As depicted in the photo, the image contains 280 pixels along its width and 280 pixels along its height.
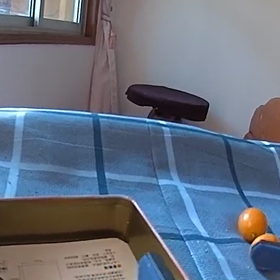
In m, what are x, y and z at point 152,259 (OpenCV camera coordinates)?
(0.006, 0.044, 0.111)

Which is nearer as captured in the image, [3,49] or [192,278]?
[192,278]

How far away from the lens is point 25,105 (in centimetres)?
170.5

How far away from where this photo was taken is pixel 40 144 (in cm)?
38.0

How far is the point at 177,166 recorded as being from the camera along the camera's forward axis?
0.437 meters

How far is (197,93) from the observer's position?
258.9 centimetres

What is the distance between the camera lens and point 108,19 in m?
2.369

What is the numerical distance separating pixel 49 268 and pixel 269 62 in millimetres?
2549

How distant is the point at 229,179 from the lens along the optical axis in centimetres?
45.4

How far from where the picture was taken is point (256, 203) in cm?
42.9

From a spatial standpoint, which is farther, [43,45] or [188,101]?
[188,101]

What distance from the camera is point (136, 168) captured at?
1.343ft

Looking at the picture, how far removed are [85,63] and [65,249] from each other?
2.225m

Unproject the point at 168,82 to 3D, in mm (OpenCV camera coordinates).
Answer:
(258, -479, 2626)

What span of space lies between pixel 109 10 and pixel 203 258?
7.791ft

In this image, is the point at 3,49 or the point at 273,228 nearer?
the point at 273,228

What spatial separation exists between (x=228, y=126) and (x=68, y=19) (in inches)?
59.53
